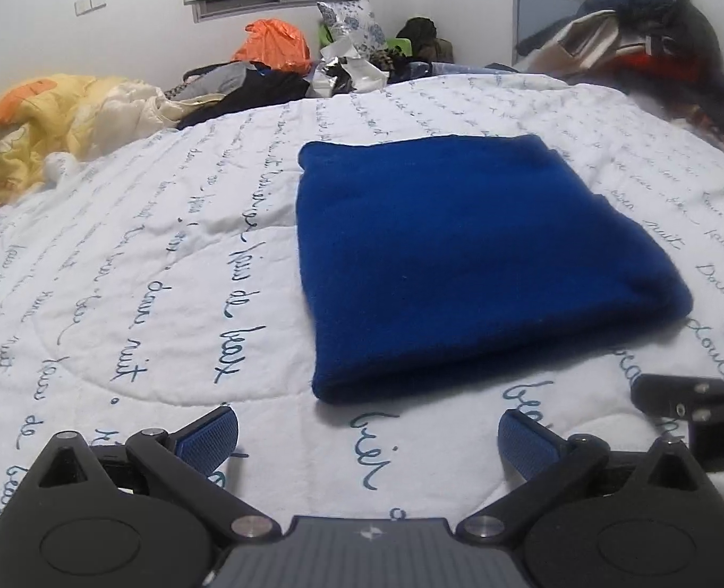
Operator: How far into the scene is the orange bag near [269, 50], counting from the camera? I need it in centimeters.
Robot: 133.5 cm.
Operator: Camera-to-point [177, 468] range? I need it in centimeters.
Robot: 7.4 cm.
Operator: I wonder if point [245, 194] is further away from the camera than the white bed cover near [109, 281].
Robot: Yes.
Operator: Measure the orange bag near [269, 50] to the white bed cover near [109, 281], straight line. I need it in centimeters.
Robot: 144.9 cm.
